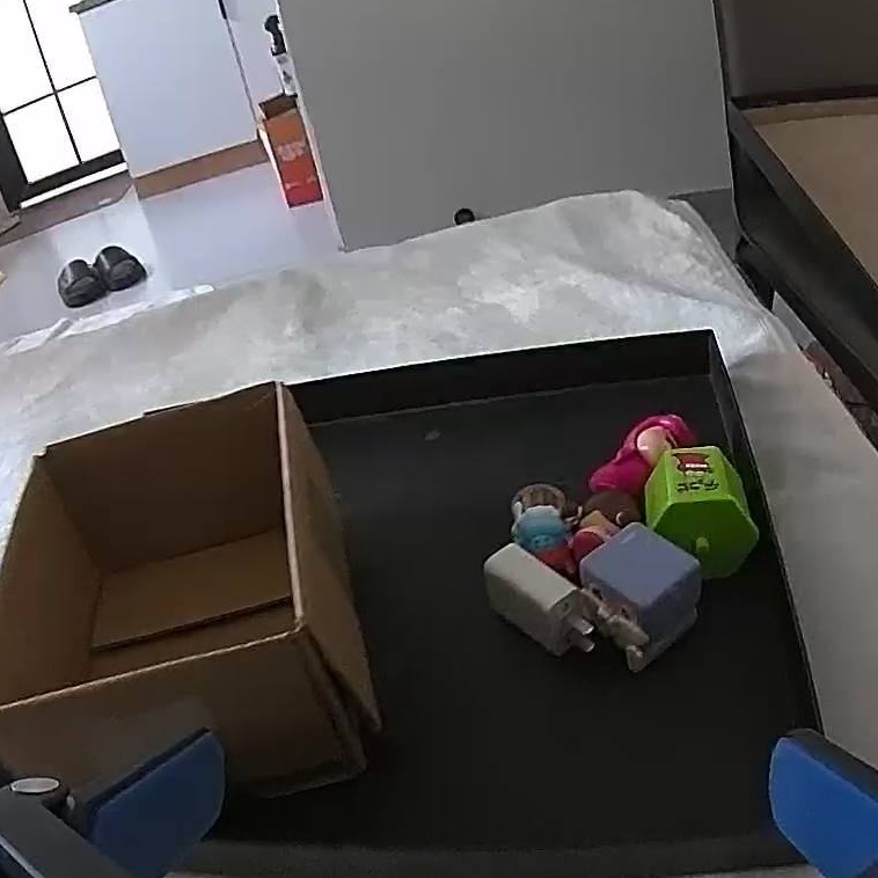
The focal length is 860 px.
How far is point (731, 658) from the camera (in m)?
0.36
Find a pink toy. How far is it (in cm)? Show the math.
Pixel: (655, 434)
Edges: (610, 488), (680, 418)
Apparent size = √((680 - 610)² + (488 - 418)²) = 99 px
Physical size ≈ 5.3 cm
Depth = focal length × physical size / apparent size = 860 × 5.3 / 99 = 46.0 cm
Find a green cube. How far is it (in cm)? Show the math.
Pixel: (693, 491)
Edges: (656, 464), (752, 548)
Apparent size = √((752 - 656)² + (548 - 464)²) = 128 px
Physical size ≈ 6.0 cm
Depth = focal length × physical size / apparent size = 860 × 6.0 / 128 = 40.3 cm
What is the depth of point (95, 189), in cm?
269.1
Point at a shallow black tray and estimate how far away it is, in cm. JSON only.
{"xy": [513, 763], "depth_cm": 34.8}
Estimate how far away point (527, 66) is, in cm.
143.0
